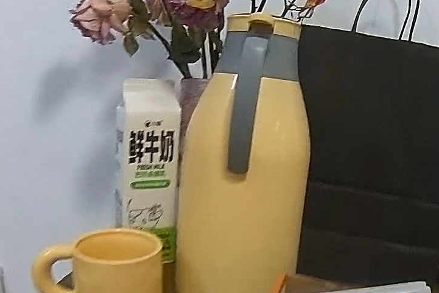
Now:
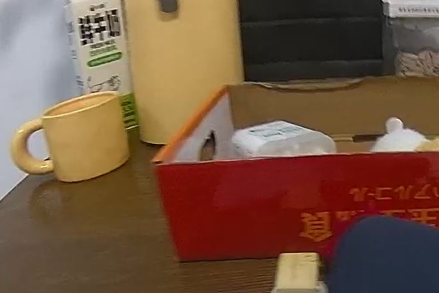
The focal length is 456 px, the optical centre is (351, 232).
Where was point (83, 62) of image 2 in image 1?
[127, 181]
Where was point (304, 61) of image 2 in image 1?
[362, 237]
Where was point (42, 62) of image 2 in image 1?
[81, 146]
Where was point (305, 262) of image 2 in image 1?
out of view
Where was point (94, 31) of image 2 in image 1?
[145, 151]
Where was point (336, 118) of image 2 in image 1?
out of view
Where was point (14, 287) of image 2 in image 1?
out of view
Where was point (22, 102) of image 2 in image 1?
[51, 179]
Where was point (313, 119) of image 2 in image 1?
out of view
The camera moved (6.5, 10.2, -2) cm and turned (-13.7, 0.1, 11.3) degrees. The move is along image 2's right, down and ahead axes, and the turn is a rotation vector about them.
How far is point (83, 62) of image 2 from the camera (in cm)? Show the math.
In image 1: (127, 181)
Lens distortion: too large to triangulate
Depth by eye ≈ 49.7 cm
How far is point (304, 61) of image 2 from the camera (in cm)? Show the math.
In image 1: (362, 237)
Lens distortion: too large to triangulate
Depth by eye ≈ 60.0 cm
